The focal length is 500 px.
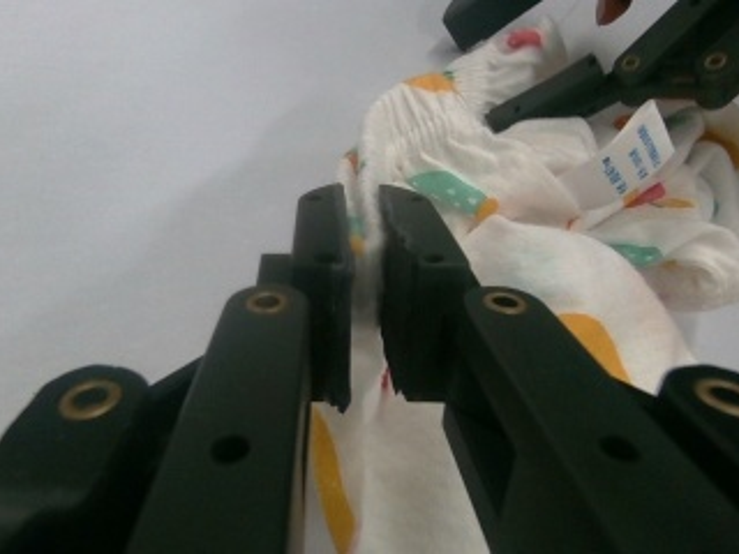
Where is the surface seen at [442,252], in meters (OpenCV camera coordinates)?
(0.012, -0.004, 0.089)

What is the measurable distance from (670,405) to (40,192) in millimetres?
151

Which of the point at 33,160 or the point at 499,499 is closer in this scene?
the point at 499,499

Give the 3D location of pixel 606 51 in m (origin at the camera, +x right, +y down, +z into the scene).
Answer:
(0.127, -0.121, 0.281)

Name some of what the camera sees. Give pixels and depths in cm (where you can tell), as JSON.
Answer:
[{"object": "cloth", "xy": [539, 271]}, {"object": "white label", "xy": [631, 158], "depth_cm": 16.3}]

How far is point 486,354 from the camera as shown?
69 mm

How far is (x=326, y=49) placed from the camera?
20.0 centimetres

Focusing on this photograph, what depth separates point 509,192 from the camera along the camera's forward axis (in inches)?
5.71

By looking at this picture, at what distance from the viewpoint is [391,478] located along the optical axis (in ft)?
0.357

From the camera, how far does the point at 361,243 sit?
104mm

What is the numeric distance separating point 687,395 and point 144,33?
18.6 centimetres

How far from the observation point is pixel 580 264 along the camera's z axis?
0.118 metres

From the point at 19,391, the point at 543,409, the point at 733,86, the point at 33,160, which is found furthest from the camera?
the point at 733,86

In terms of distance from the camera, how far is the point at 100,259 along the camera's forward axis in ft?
0.431

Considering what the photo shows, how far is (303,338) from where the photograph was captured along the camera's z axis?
70mm

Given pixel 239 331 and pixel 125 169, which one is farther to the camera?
pixel 125 169

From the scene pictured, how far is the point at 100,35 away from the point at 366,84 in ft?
0.321

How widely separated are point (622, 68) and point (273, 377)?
6.49 inches
